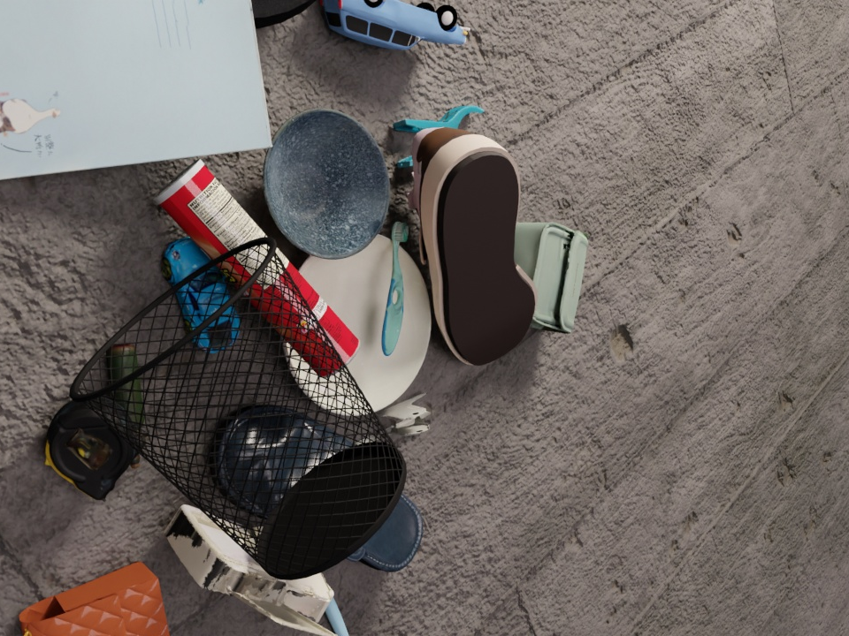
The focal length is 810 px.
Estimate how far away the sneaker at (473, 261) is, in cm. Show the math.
Opposite edges: (455, 129), (488, 363)
Real size across the view ~ 25.0 cm
Size in the image = sqrt((488 - 455)**2 + (363 - 129)**2) = 236 px
Distance from the camera = focal length * real size / size in the image = 810 * 25.0 / 236 = 85.8 cm
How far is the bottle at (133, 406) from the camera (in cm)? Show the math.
Opposite edges: (118, 344), (138, 465)
Real size across the view ~ 10.4 cm
Size in the image = sqrt((138 - 118)**2 + (465 - 344)**2) = 123 px
Distance from the camera = focal length * real size / size in the image = 810 * 10.4 / 123 = 68.5 cm
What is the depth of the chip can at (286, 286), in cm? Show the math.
Opposite edges: (176, 178), (349, 361)
Real size across the view ~ 21.8 cm
Size in the image = sqrt((349 - 176)**2 + (361 - 178)**2) = 252 px
Distance from the camera = focal length * real size / size in the image = 810 * 21.8 / 252 = 70.1 cm
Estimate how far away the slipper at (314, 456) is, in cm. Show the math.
Opposite edges: (212, 476), (405, 476)
Real size across the view ~ 18.4 cm
Size in the image = 405 - 212 = 193 px
Distance from the camera = focal length * real size / size in the image = 810 * 18.4 / 193 = 77.2 cm
